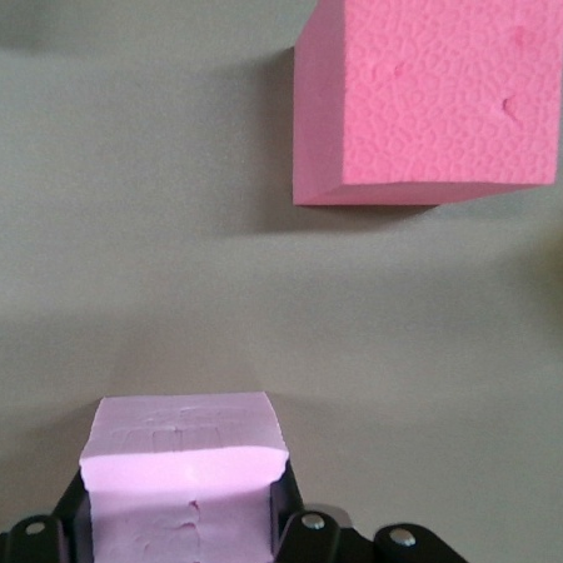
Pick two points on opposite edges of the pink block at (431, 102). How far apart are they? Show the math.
True span: about 7.8 cm
Edge pixels: (294, 102), (559, 102)
Apparent span = 559 - 294 = 265 px
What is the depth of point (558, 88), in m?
0.127
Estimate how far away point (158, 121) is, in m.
0.177
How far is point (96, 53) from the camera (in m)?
0.172
